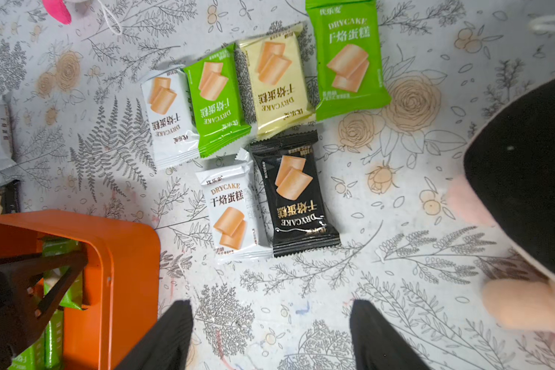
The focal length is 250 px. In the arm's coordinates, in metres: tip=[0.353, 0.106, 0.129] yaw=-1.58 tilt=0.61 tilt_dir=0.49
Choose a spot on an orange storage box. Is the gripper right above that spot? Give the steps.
Orange storage box: pixel (104, 330)
Where the gripper would land: (314, 250)
Gap right in the picture ≈ -0.159 m
Gap up in the picture ≈ -0.061 m
Picture right, in the arm's axes = (cos(yaw), sin(yaw)) = (cos(-1.58), sin(-1.58)) = (-0.009, -1.000)
Picture up, in the arm's axes = (-sin(yaw), cos(yaw)) = (1.000, -0.009)
Move = gap right × picture right + gap up × picture up = -0.159 × (-0.009, -1.000) + (-0.061) × (1.000, -0.009) = (-0.060, 0.160) m
New position = tip + move = (0.353, 0.106) + (-0.060, 0.160) = (0.293, 0.266) m
Length of the move = √((-0.060)² + 0.160²) = 0.171 m
Lined up (within 0.02 m)? 0.171 ≥ 0.02, so no
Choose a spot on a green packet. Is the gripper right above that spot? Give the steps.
Green packet: pixel (342, 13)
Where the gripper would land: (314, 250)
Gap right in the picture ≈ 0.024 m
Gap up in the picture ≈ 0.162 m
Picture right, in the arm's axes = (cos(yaw), sin(yaw)) = (cos(-1.58), sin(-1.58)) = (-0.009, -1.000)
Picture up, in the arm's axes = (-sin(yaw), cos(yaw)) = (1.000, -0.009)
Move = gap right × picture right + gap up × picture up = 0.024 × (-0.009, -1.000) + 0.162 × (1.000, -0.009) = (0.162, -0.025) m
New position = tip + move = (0.353, 0.106) + (0.162, -0.025) = (0.515, 0.081) m
Length of the move = √(0.162² + (-0.025)²) = 0.164 m
Lined up (within 0.02 m)? 0.164 ≥ 0.02, so no
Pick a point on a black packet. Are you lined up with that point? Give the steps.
Black packet: pixel (305, 230)
Where the gripper would land: (314, 250)
Gap right in the picture ≈ -0.006 m
Gap up in the picture ≈ 0.015 m
Picture right, in the arm's axes = (cos(yaw), sin(yaw)) = (cos(-1.58), sin(-1.58)) = (-0.009, -1.000)
Picture up, in the arm's axes = (-sin(yaw), cos(yaw)) = (1.000, -0.009)
Move = gap right × picture right + gap up × picture up = -0.006 × (-0.009, -1.000) + 0.015 × (1.000, -0.009) = (0.015, 0.006) m
New position = tip + move = (0.353, 0.106) + (0.015, 0.006) = (0.368, 0.112) m
Length of the move = √(0.015² + 0.006²) = 0.016 m
Lined up (within 0.02 m)? 0.016 < 0.02, so yes
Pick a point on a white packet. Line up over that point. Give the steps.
White packet: pixel (164, 84)
Where the gripper would land: (314, 250)
Gap right in the picture ≈ -0.135 m
Gap up in the picture ≈ 0.132 m
Picture right, in the arm's axes = (cos(yaw), sin(yaw)) = (cos(-1.58), sin(-1.58)) = (-0.009, -1.000)
Picture up, in the arm's axes = (-sin(yaw), cos(yaw)) = (1.000, -0.009)
Move = gap right × picture right + gap up × picture up = -0.135 × (-0.009, -1.000) + 0.132 × (1.000, -0.009) = (0.133, 0.134) m
New position = tip + move = (0.353, 0.106) + (0.133, 0.134) = (0.486, 0.240) m
Length of the move = √(0.133² + 0.134²) = 0.189 m
Already lined up (within 0.02 m)? 0.189 ≥ 0.02, so no
